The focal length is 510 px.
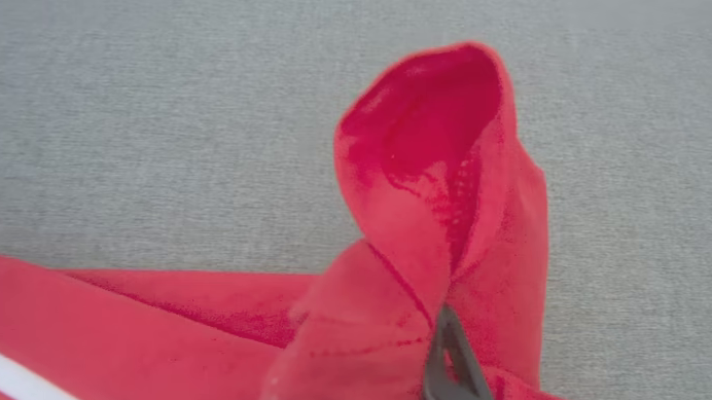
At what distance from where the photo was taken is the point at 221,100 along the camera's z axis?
28.7 cm

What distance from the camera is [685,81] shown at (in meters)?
0.309

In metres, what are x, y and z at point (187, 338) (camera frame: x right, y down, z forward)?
(-0.064, 0.052, 0.194)

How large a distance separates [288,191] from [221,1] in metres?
0.151

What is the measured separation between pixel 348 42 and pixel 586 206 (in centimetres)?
16.6

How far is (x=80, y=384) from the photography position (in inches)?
7.28

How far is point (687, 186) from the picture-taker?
259mm

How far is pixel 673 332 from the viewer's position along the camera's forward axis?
0.687 ft

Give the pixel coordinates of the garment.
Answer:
[421,207]

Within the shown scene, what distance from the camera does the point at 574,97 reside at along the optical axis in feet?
0.969

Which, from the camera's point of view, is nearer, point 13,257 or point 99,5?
point 13,257

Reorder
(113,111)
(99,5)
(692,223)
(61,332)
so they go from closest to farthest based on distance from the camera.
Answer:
(61,332) → (692,223) → (113,111) → (99,5)

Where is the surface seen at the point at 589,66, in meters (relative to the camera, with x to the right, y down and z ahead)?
(0.144, -0.083, 0.312)

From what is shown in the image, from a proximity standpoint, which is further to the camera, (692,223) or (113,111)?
(113,111)

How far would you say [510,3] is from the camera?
0.352 metres

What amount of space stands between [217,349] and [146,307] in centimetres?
3.3

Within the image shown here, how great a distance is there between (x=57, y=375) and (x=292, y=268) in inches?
3.76

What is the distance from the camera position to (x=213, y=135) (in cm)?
27.2
